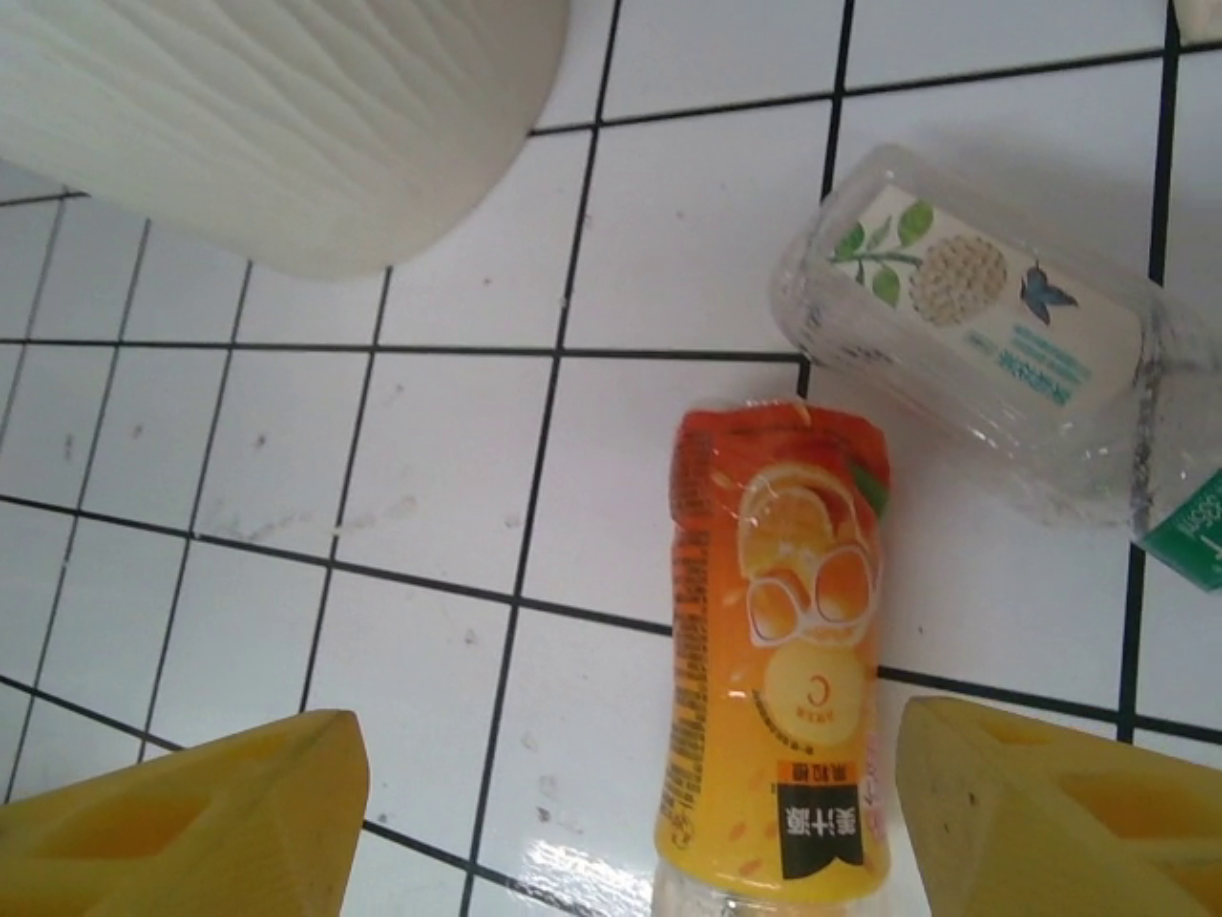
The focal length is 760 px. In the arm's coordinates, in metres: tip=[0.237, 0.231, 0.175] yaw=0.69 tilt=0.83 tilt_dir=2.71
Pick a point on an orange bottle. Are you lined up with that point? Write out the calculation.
Orange bottle: pixel (770, 816)
Spot straight below the gripper: (812, 703)
Error right in the picture ≈ -0.012 m
Error up in the picture ≈ -0.027 m
Picture right, in the arm's axes = (cos(yaw), sin(yaw)) = (cos(0.69), sin(0.69)) = (0.771, 0.637)
Picture up, in the arm's axes = (-sin(yaw), cos(yaw)) = (-0.637, 0.771)
Move = error right * picture right + error up * picture up = -0.012 * (0.771, 0.637) + (-0.027) * (-0.637, 0.771) = (0.008, -0.028) m
Goal = tip + move = (0.237, 0.231) + (0.008, -0.028) = (0.245, 0.203) m
Length of the move = sqrt(0.008^2 + (-0.028)^2) = 0.029 m
Lined up (within 0.02 m)? 0.029 >= 0.02, so no
